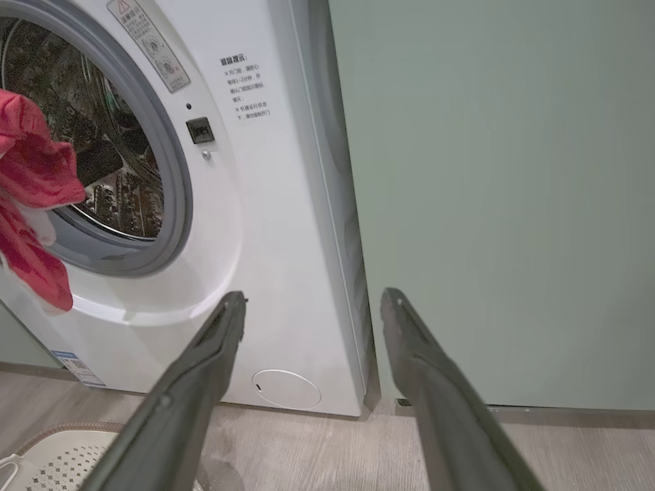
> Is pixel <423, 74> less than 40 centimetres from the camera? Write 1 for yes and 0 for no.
1
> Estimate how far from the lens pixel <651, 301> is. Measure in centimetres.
33 centimetres
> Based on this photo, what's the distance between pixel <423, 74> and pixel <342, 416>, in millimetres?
529 millimetres
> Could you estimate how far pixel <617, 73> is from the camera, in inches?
9 inches
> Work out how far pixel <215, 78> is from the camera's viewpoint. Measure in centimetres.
26 centimetres
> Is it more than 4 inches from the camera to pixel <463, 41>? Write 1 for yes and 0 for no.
1
